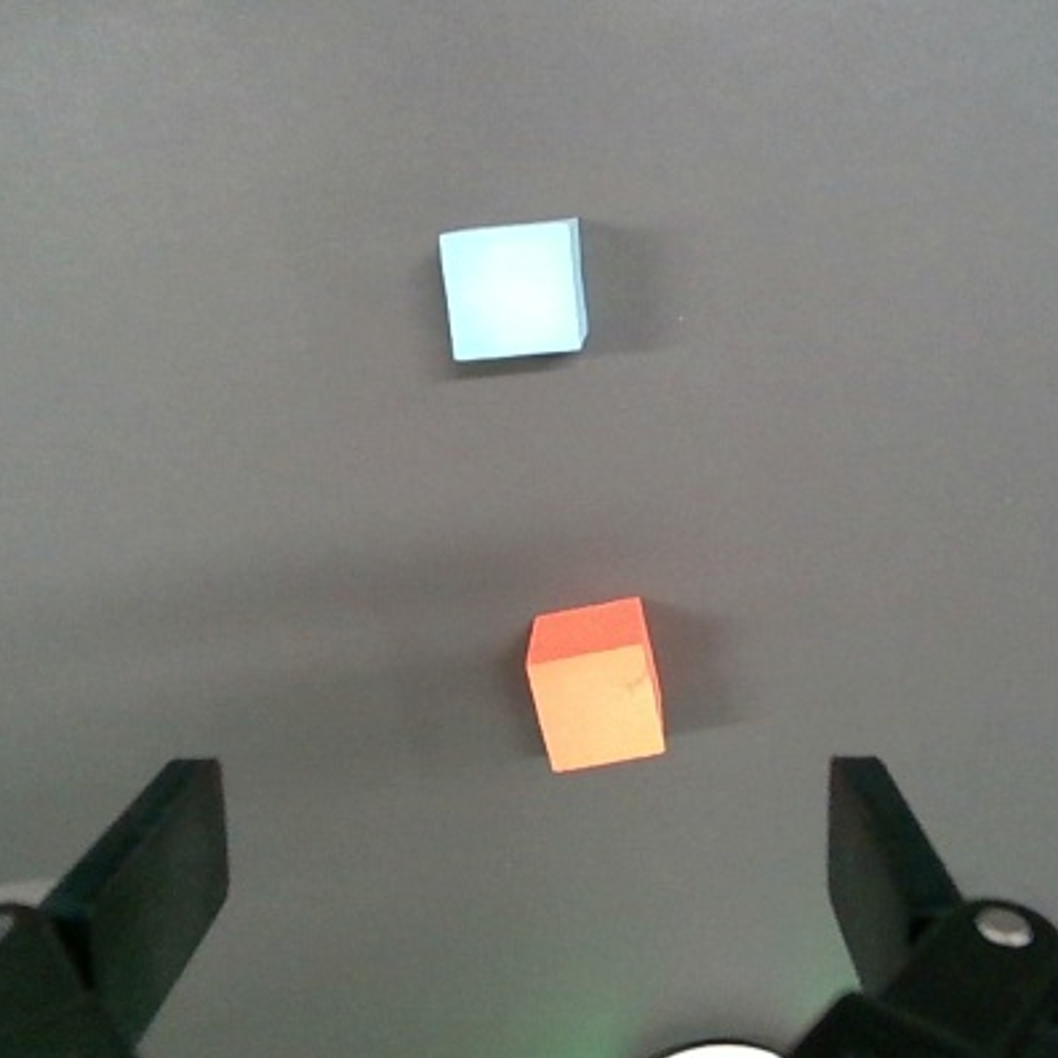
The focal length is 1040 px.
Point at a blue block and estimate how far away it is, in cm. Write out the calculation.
Position in the image: (510, 278)
Opposite edges: (450, 297), (582, 284)
Size in the image = √((582 − 450)² + (297 − 284)²) = 133 px
Physical size ≈ 6.1 cm
Depth = focal length × physical size / size in the image = 1040 × 6.1 / 133 = 47.7 cm
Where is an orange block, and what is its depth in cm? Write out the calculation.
Position in the image: (587, 654)
Opposite edges: (579, 607), (609, 762)
Size in the image = √((609 − 579)² + (762 − 607)²) = 158 px
Physical size ≈ 8.2 cm
Depth = focal length × physical size / size in the image = 1040 × 8.2 / 158 = 54.0 cm
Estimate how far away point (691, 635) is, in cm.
57.7
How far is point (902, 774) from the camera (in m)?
0.591
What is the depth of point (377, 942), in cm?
63.1
